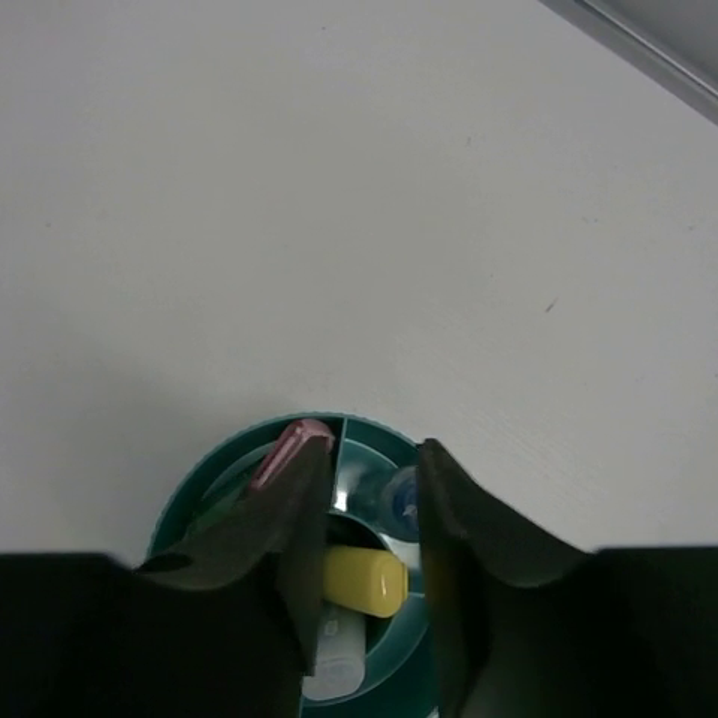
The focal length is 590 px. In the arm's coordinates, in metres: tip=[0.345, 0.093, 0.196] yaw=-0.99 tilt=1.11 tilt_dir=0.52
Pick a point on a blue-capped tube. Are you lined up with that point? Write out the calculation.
Blue-capped tube: pixel (401, 495)
Spot straight below the gripper: (327, 489)
Error right in the image ≈ 0.023 m
Error up in the image ≈ -0.008 m
Image right, in the arm's axes = (cos(yaw), sin(yaw)) = (cos(-0.99), sin(-0.99)) = (0.549, -0.836)
Image up, in the arm's axes = (-sin(yaw), cos(yaw)) = (0.836, 0.549)
Move = error right * image right + error up * image up = 0.023 * (0.549, -0.836) + (-0.008) * (0.836, 0.549) = (0.006, -0.024) m
New position = tip + move = (0.345, 0.093) + (0.006, -0.024) = (0.351, 0.069) m
Distance to move = sqrt(0.006^2 + (-0.024)^2) = 0.025 m
Lined up (within 0.02 m)? 0.025 >= 0.02, so no
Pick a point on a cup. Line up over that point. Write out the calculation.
Cup: pixel (386, 443)
Spot straight below the gripper: (327, 489)
Error right in the image ≈ 0.022 m
Error up in the image ≈ 0.017 m
Image right, in the arm's axes = (cos(yaw), sin(yaw)) = (cos(-0.99), sin(-0.99)) = (0.549, -0.836)
Image up, in the arm's axes = (-sin(yaw), cos(yaw)) = (0.836, 0.549)
Move = error right * image right + error up * image up = 0.022 * (0.549, -0.836) + 0.017 * (0.836, 0.549) = (0.026, -0.009) m
New position = tip + move = (0.345, 0.093) + (0.026, -0.009) = (0.371, 0.084) m
Distance to move = sqrt(0.026^2 + (-0.009)^2) = 0.028 m
Lined up to begin with (within 0.02 m)? 0.028 >= 0.02, so no
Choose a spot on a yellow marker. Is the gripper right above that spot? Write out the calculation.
Yellow marker: pixel (367, 581)
Spot straight below the gripper: (327, 489)
Error right in the image ≈ 0.007 m
Error up in the image ≈ -0.040 m
Image right, in the arm's axes = (cos(yaw), sin(yaw)) = (cos(-0.99), sin(-0.99)) = (0.549, -0.836)
Image up, in the arm's axes = (-sin(yaw), cos(yaw)) = (0.836, 0.549)
Move = error right * image right + error up * image up = 0.007 * (0.549, -0.836) + (-0.040) * (0.836, 0.549) = (-0.030, -0.028) m
New position = tip + move = (0.345, 0.093) + (-0.030, -0.028) = (0.315, 0.065) m
Distance to move = sqrt((-0.030)^2 + (-0.028)^2) = 0.041 m
Lined up (within 0.02 m)? 0.041 >= 0.02, so no
